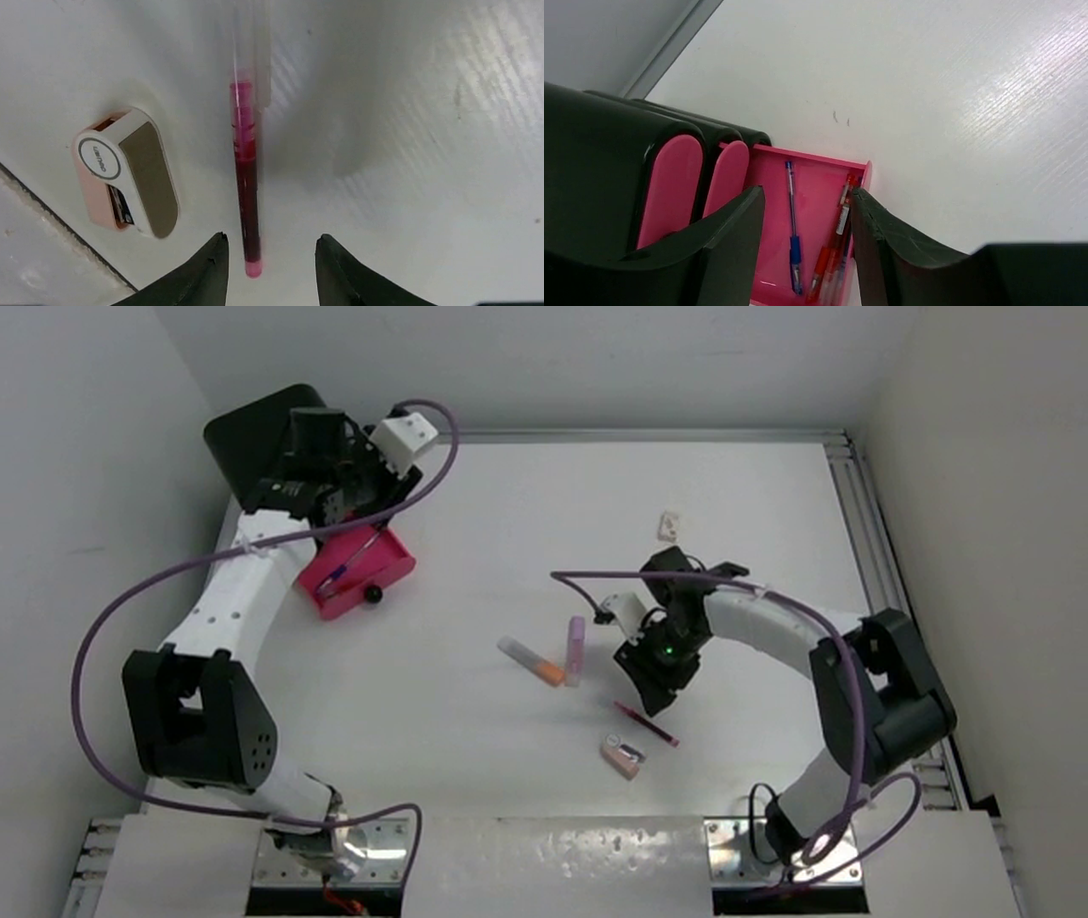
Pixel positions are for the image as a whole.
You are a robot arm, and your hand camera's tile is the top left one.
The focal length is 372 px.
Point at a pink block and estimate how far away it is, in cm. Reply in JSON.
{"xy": [126, 187], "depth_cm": 16.4}
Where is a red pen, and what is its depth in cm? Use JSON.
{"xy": [244, 192], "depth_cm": 17.3}
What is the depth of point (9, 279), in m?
0.290
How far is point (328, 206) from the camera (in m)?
0.173
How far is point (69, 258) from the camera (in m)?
0.250
